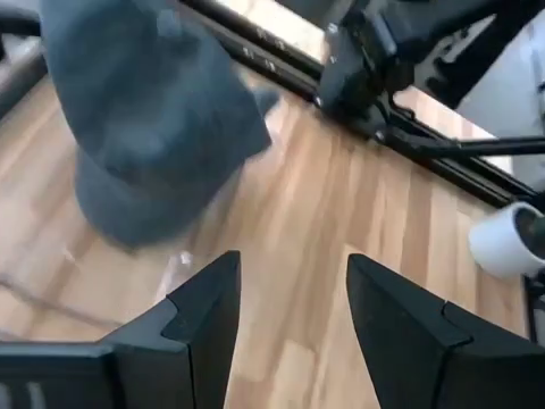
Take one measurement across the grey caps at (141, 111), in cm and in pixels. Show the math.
Actual size ≈ 14.0 cm
Edges: (70, 128), (247, 88)
Size in pixels = √((247 − 70)² + (128 − 88)²) = 181 px
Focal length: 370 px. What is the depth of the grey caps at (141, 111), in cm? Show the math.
Distance = focal length × actual size ÷ size in pixels = 370 × 14.0 ÷ 181 = 28.6 cm
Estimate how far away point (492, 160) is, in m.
0.66
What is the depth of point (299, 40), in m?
0.64
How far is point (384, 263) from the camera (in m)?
0.49
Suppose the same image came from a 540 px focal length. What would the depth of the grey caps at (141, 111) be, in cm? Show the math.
Distance = focal length × actual size ÷ size in pixels = 540 × 14.0 ÷ 181 = 41.8 cm
